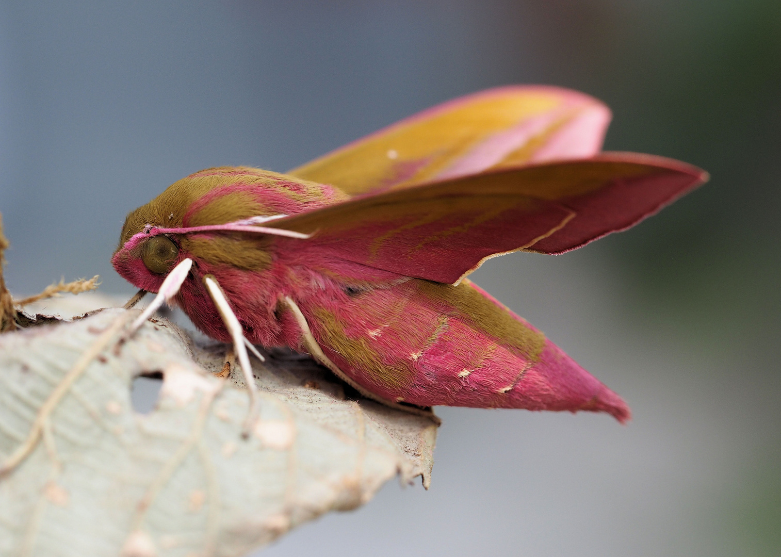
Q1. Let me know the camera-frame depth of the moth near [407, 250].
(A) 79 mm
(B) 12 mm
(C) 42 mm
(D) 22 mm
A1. (C) 42 mm

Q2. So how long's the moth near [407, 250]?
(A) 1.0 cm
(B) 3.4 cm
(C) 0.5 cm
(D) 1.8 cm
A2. (B) 3.4 cm

